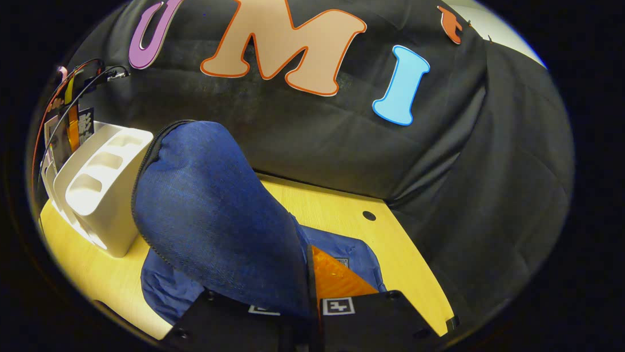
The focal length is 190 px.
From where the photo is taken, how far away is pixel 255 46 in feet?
0.976

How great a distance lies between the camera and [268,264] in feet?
0.268

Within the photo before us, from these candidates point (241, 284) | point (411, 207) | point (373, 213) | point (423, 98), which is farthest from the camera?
point (411, 207)

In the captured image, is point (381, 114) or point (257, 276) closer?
point (257, 276)

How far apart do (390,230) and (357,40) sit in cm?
63.9

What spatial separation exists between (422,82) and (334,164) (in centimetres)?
42.0

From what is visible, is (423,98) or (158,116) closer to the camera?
(158,116)

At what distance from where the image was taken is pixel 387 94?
1.444ft

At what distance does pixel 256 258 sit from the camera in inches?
3.15

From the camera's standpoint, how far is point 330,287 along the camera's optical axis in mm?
83

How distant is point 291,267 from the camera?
90mm

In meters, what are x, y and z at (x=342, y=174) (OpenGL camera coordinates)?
(0.097, 0.005, -0.584)

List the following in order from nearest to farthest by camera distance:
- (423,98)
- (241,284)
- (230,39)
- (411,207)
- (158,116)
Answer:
1. (241,284)
2. (230,39)
3. (158,116)
4. (423,98)
5. (411,207)

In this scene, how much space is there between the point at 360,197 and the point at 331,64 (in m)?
0.533

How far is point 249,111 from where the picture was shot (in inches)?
16.14

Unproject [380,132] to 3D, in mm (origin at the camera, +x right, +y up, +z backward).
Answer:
(206, 146, -509)

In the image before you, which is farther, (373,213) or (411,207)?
(411,207)

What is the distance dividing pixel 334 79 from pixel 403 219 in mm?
748

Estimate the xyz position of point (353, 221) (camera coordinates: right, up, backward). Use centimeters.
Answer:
(12.2, -15.5, -52.8)

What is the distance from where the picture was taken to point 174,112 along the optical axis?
362 mm

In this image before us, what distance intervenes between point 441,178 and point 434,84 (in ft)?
1.518

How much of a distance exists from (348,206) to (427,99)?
0.489m

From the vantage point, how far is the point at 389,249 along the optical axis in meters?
0.451
